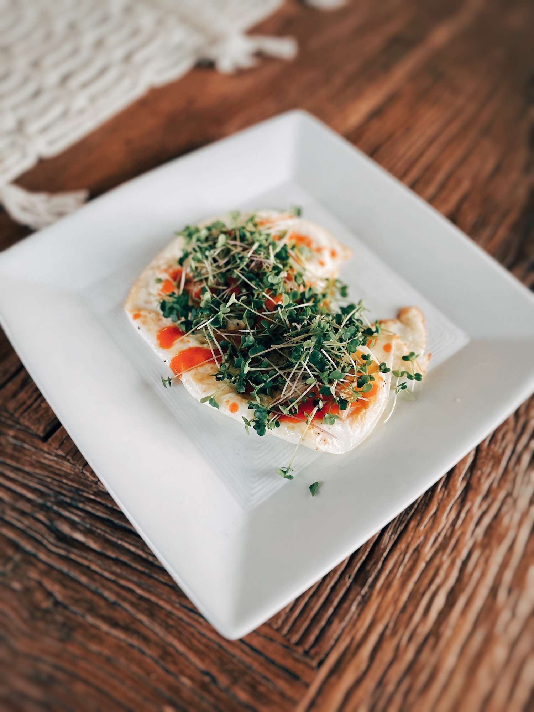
the orange sauce drip seen at (190, 359) depth estimate:
0.352 metres
the pile of microgreens distance to camera:
0.353 metres
greater camera distance (the surface at (383, 248), the fried egg):
The surface at (383, 248)
